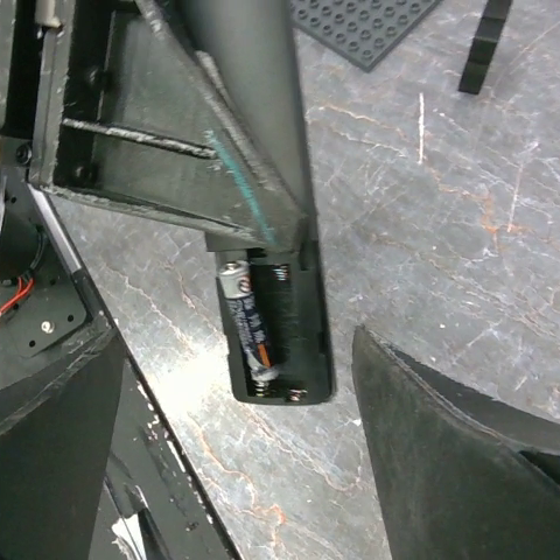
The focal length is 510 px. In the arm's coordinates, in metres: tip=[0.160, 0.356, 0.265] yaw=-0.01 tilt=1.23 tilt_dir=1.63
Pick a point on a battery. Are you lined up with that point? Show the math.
Battery: at (235, 271)
Going straight down, the gripper lands at: (250, 353)
Error right in the picture ≈ -0.002 m
Error up in the picture ≈ 0.025 m
Picture right, in the arm's axes = (cos(yaw), sin(yaw)) = (cos(-0.01), sin(-0.01)) = (1.000, -0.010)
Picture up, in the arm's axes = (-sin(yaw), cos(yaw)) = (0.010, 1.000)
Move = error right × picture right + error up × picture up = -0.002 × (1.000, -0.010) + 0.025 × (0.010, 1.000) = (-0.002, 0.025) m
Goal = tip + move = (0.160, 0.356) + (-0.002, 0.025) = (0.158, 0.381) m
Distance to move = √((-0.002)² + 0.025²) = 0.025 m
Lined up (within 0.02 m)? 0.025 ≥ 0.02, so no
